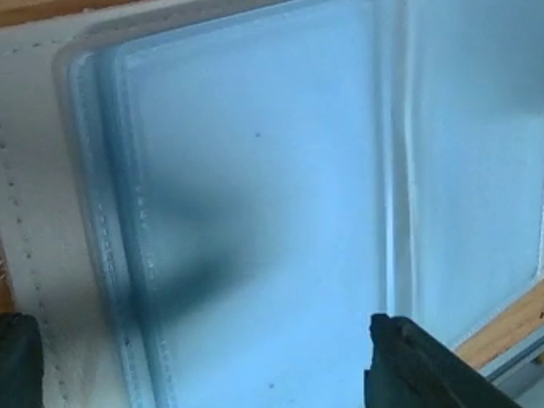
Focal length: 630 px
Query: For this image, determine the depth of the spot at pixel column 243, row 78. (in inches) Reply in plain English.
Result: Its depth is about 4.0 inches.
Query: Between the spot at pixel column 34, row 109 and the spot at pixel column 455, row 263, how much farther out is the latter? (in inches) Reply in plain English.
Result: The gap is 3.2 inches.
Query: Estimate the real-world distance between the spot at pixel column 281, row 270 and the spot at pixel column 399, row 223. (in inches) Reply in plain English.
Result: 1.4 inches or so.
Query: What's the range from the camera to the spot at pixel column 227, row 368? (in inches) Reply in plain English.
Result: The spot at pixel column 227, row 368 sits about 4.7 inches away.
